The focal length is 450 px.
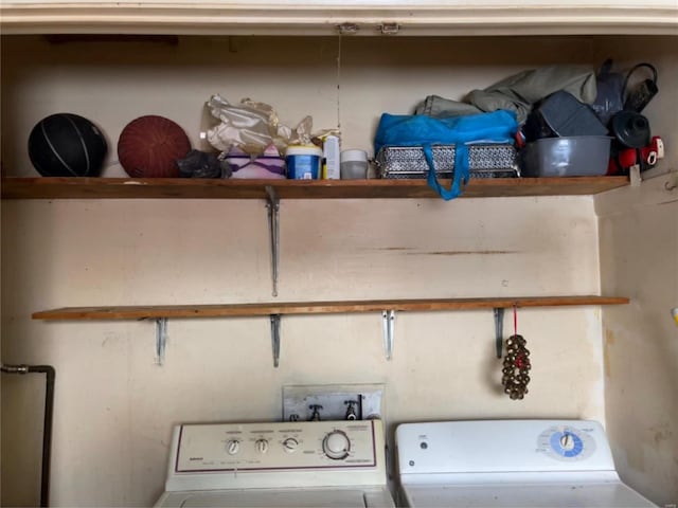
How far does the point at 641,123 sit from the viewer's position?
1.35 metres

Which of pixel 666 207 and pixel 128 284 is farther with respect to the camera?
pixel 128 284

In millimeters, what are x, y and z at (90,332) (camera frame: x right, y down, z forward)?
(-879, 279, 1579)

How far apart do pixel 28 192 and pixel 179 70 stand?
2.19 ft

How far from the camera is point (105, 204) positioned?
1.60 meters

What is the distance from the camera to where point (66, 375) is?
1.56 m

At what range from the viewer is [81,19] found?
30.9 inches

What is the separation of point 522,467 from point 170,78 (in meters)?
1.79

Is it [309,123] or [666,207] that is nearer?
[666,207]

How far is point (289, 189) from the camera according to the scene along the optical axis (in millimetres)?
1446

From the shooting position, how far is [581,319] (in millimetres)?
1666

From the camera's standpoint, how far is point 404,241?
5.44 ft

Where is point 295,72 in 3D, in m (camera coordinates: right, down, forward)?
(-0.16, -0.68, 1.67)

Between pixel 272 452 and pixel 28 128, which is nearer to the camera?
pixel 272 452

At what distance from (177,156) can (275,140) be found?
321 mm

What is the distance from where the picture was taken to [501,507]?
1.21m

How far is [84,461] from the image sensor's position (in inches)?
61.2

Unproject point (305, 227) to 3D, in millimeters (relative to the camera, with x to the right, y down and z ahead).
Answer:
(-122, -99, 1635)

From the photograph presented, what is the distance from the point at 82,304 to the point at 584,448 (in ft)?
5.73

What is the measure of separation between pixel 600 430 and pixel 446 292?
2.14ft

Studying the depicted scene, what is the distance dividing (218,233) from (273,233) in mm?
201
